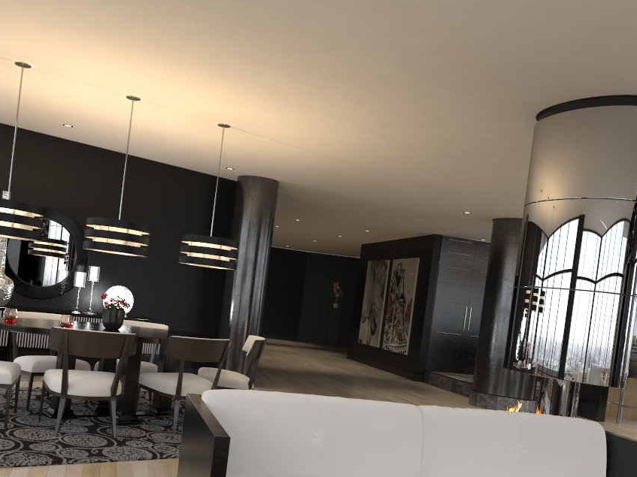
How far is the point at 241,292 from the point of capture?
28.0 feet

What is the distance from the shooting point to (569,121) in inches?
181

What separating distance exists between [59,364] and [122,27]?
106 inches

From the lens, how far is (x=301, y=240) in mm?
16650

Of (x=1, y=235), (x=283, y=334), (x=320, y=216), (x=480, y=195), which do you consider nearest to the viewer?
(x=1, y=235)

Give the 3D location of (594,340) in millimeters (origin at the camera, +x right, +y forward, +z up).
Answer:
(1752, 4239, -651)

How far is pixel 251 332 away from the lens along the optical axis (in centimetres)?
853

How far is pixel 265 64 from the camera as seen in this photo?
458cm

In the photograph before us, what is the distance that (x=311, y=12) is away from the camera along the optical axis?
3719 millimetres

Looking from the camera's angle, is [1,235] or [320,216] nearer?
[1,235]

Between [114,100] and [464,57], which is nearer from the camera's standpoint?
[464,57]

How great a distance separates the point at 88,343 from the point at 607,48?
3.76 metres

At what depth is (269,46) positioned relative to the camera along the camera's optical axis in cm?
427

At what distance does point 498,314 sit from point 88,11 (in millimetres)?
7119

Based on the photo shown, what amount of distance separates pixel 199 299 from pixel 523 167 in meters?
4.47

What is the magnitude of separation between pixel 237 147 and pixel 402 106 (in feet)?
8.26

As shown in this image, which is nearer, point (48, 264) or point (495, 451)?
point (495, 451)

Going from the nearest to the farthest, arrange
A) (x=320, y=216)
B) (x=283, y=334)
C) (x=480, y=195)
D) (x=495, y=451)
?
(x=495, y=451) → (x=480, y=195) → (x=320, y=216) → (x=283, y=334)

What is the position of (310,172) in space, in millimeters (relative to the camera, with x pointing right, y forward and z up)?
(-93, 8024, 775)

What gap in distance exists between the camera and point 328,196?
961 cm

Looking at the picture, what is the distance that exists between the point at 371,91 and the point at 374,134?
1165 millimetres

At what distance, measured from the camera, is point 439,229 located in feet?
38.4

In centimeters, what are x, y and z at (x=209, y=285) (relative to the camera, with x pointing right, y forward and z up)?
(-148, 893, -63)
